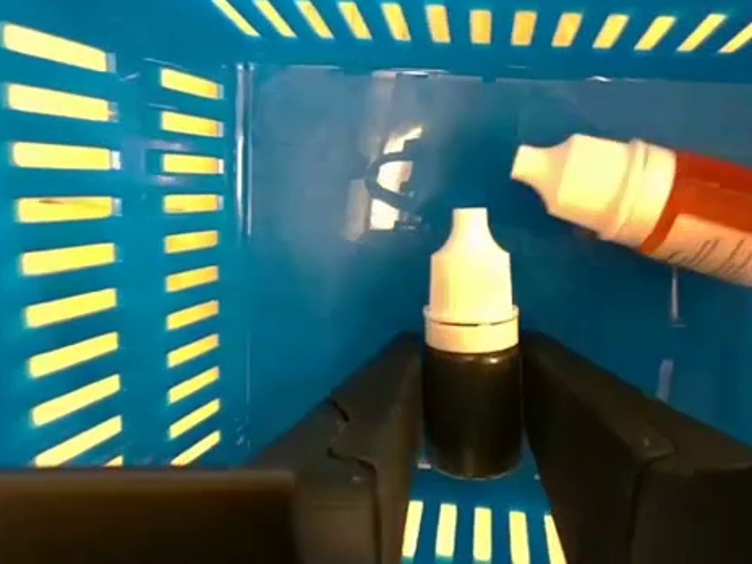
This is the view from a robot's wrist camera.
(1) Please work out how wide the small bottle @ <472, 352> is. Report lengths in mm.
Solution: 17
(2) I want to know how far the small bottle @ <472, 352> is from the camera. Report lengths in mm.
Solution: 94
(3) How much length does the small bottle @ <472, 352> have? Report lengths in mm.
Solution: 49
